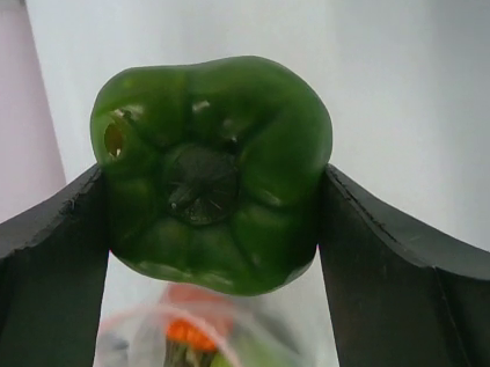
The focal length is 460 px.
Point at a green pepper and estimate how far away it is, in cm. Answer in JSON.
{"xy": [212, 149], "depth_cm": 12.1}
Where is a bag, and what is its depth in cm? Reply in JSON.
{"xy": [199, 343], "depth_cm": 48.4}
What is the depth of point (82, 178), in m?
0.128
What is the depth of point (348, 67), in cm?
36.2
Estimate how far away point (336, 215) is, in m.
0.118
